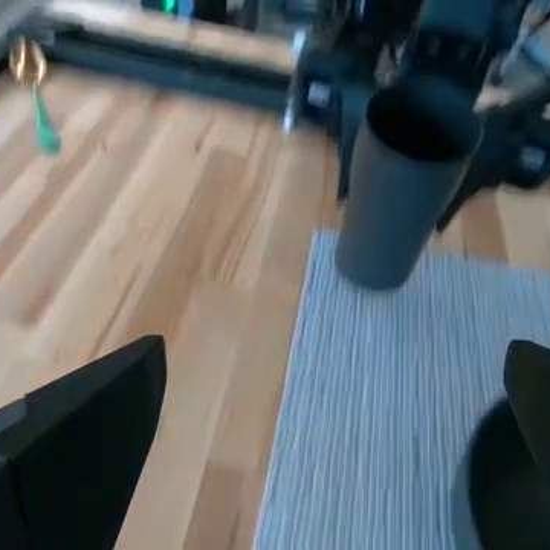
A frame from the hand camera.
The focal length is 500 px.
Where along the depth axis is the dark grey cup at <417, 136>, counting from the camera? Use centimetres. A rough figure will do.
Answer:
roughly 35 centimetres
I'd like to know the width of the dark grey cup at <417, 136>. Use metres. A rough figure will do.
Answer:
roughly 0.07 metres
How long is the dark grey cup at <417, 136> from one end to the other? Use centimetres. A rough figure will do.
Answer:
roughly 16 centimetres
